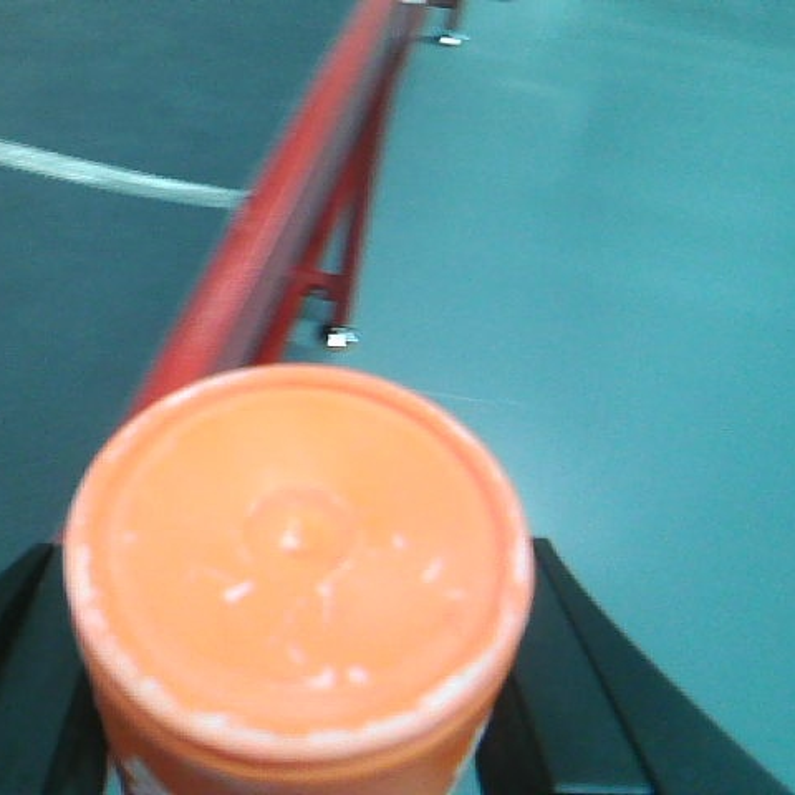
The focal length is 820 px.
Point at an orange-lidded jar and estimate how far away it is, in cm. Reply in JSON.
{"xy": [297, 547], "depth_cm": 9.0}
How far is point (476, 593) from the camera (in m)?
0.086
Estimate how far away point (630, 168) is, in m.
2.453
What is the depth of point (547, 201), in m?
2.297
